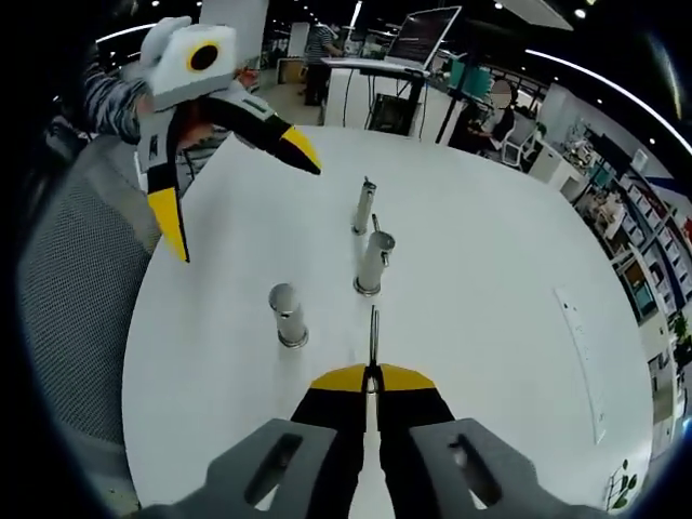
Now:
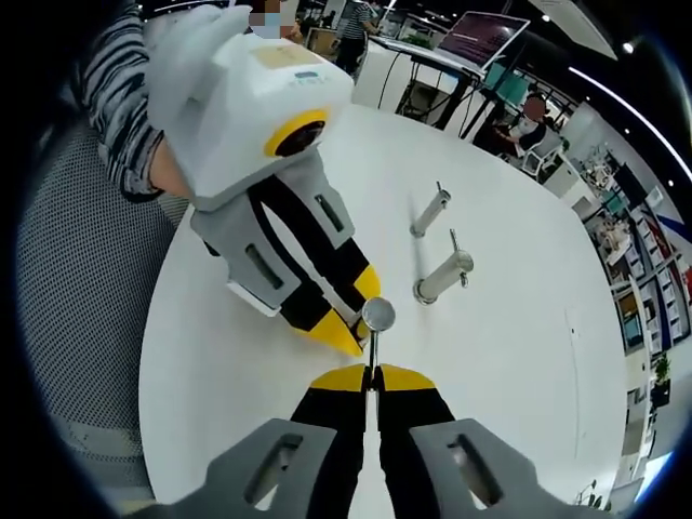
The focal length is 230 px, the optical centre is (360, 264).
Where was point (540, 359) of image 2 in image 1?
[510, 337]
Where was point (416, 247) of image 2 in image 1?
[357, 244]
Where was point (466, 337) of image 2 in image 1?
[413, 321]
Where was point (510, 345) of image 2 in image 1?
[469, 325]
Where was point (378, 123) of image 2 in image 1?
[328, 145]
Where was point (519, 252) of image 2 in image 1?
[474, 237]
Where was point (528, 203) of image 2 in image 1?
[487, 191]
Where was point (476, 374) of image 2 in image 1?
[428, 355]
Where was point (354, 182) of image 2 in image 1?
[301, 201]
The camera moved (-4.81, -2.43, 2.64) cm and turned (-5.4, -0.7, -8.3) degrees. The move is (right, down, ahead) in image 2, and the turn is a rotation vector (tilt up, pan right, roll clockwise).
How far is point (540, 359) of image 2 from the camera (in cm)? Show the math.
Same point in image 1: (510, 337)
Lens distortion: too large to triangulate
Depth by eye ≈ 18.6 cm
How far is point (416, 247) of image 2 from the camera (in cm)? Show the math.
Same point in image 1: (357, 244)
Lens distortion: small
Without the rotation = (357, 244) rotated by (5.4, 0.7, 8.3) degrees = (364, 222)
Parallax in x = 364 - 416 = -52 px
Pixels from centre = 364 - 360 = 4 px
Depth = (focal length * move right - pixels from centre * move ahead) / parallax = (230 * (-4.81) - 4 * 2.64) / (-52) = (-1106.3 - 10.56) / (-52) = -1116.86 / (-52) = 21.5 cm
